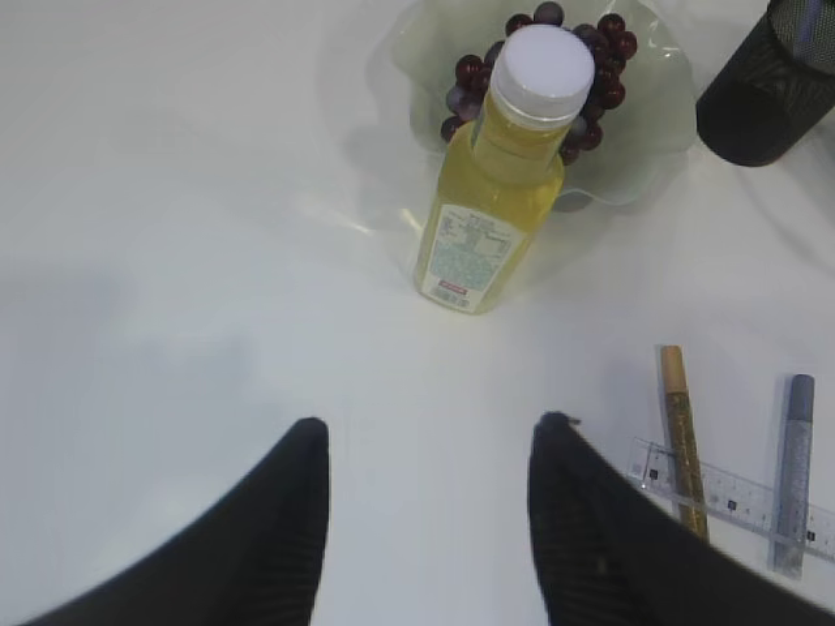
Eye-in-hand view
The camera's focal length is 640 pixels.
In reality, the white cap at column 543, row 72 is 3.9cm wide.
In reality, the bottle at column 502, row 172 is 5.9cm wide.
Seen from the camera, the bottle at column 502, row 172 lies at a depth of 30.1cm.
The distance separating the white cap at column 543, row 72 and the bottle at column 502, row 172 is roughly 5.4cm.
